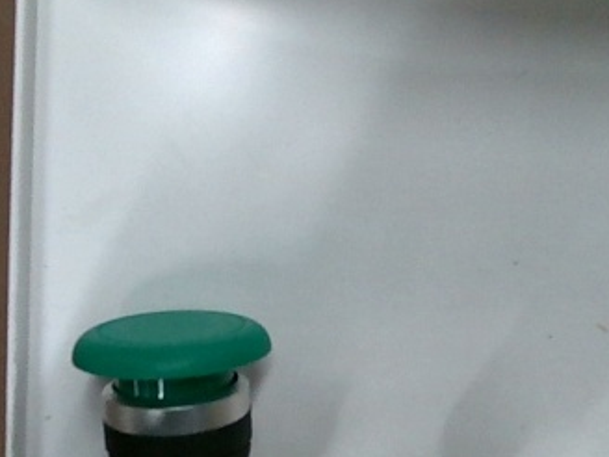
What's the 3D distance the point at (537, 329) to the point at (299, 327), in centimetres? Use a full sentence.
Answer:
The estimated distance from the point at (299, 327) to the point at (537, 329) is 5.7 centimeters.
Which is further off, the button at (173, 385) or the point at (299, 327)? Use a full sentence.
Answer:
Of the button at (173, 385) and the point at (299, 327), the one with the larger depth is the point at (299, 327).
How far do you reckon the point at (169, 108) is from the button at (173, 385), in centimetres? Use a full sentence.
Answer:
The vector from the point at (169, 108) to the button at (173, 385) has a length of 6.3 centimeters.
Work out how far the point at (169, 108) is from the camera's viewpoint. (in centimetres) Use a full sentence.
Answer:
The photo places the point at (169, 108) at a depth of 16.2 centimeters.
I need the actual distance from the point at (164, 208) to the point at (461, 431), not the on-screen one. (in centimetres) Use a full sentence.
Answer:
The actual distance between the point at (164, 208) and the point at (461, 431) is close to 8.8 centimeters.
